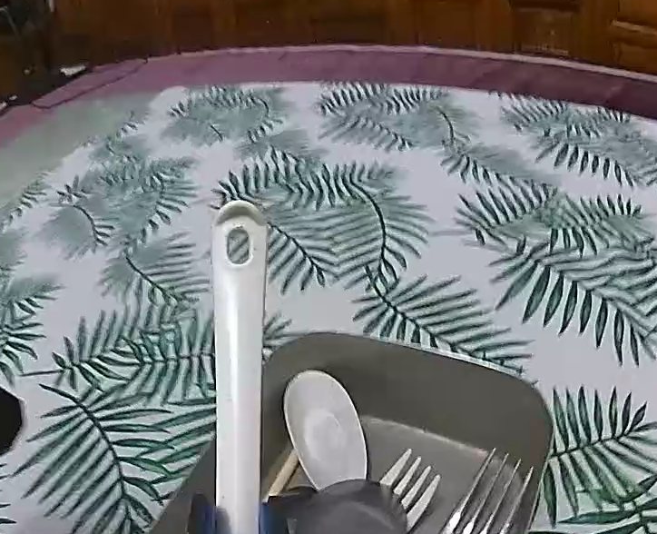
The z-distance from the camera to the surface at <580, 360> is 283 mm.
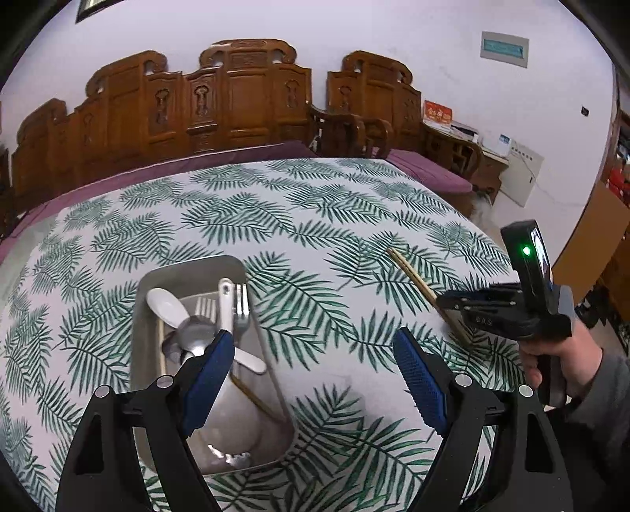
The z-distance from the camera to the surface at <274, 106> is 1073 mm.
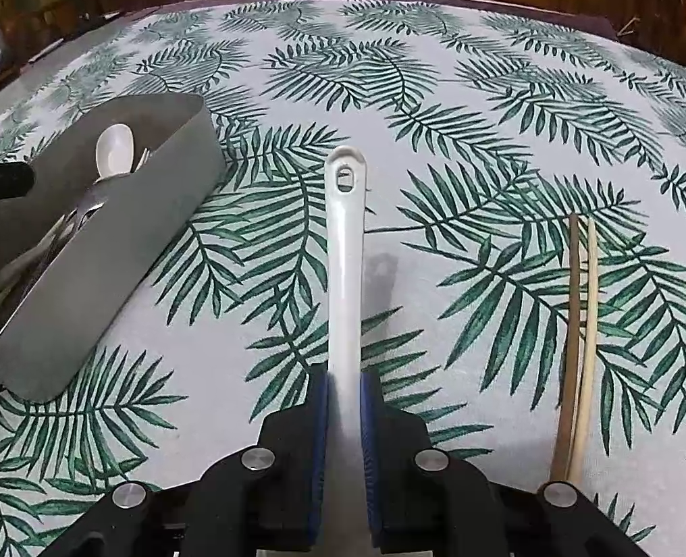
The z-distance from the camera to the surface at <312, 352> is 181 mm.
